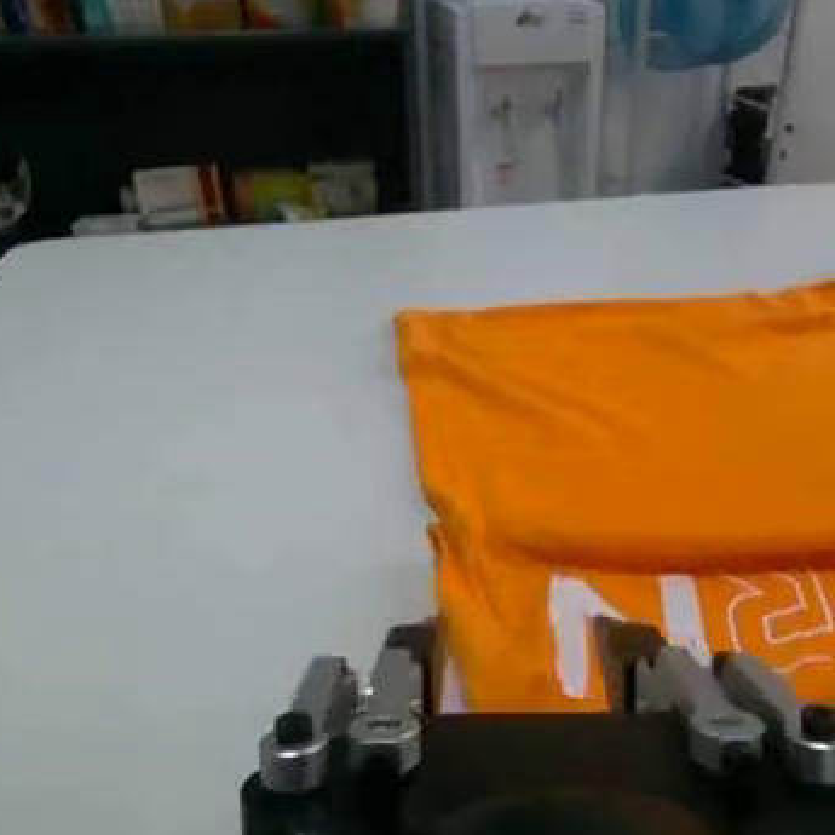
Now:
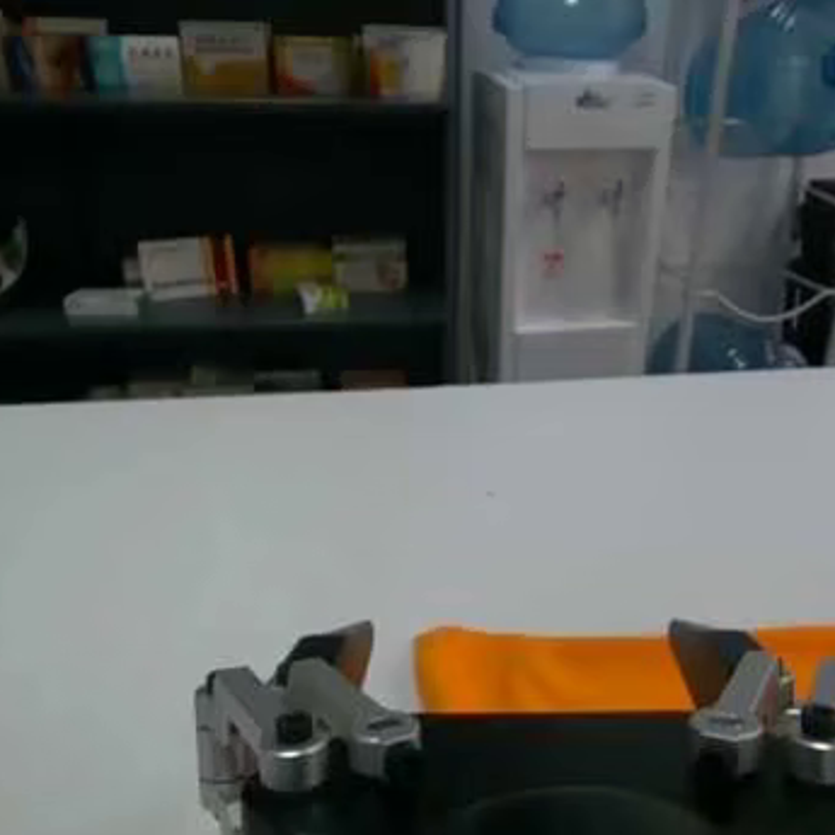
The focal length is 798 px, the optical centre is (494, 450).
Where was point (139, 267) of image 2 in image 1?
[135, 194]
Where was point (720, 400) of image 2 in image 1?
[599, 213]
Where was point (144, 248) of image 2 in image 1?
[138, 176]
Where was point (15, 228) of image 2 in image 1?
[19, 164]
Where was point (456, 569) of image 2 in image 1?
[417, 294]
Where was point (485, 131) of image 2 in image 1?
[437, 54]
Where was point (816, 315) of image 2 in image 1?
hidden
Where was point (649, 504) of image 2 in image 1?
[541, 263]
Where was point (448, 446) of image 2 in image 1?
[411, 243]
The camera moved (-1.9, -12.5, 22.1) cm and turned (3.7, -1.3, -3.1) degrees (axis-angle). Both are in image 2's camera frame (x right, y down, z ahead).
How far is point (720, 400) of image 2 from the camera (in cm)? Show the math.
Same point in image 1: (599, 213)
Lens distortion: small
Corrected for the turn = (599, 213) rotated by (-3.7, 1.3, 3.1) degrees = (627, 274)
Shift in y = 274 − 400 = -126 px
Pixels from centre = 274 − 450 = -176 px
Depth = (focal length × move down − pixels from centre × move ahead) ÷ shift = (798 × (-12.5) − (-176) × 22.1) ÷ (-126) = (-9975 − (-3889.6)) ÷ (-126) = -6085.4 ÷ (-126) = 48.3 cm
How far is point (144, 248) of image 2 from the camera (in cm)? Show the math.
Same point in image 1: (138, 176)
Lens distortion: small
Corrected for the turn = (138, 176) rotated by (-3.7, 1.3, 3.1) degrees = (180, 217)
Shift in x = 180 − 144 = 36 px
Pixels from centre = 180 − 494 = -314 px
Depth = (focal length × move right − pixels from centre × move ahead) ÷ shift = (798 × (-1.9) − (-314) × 22.1) ÷ 36 = (-1516.2 − (-6939.4)) ÷ 36 = 5423.2 ÷ 36 = 150.6 cm
